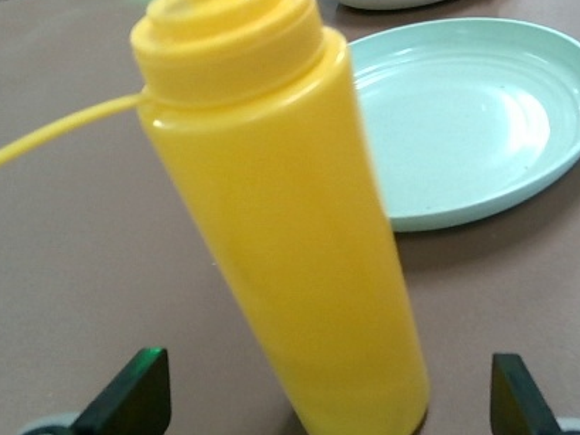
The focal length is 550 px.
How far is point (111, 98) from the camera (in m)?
0.46
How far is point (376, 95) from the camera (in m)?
0.35
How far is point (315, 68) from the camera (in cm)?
10.2
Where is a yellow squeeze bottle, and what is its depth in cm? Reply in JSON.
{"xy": [250, 114], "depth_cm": 9.7}
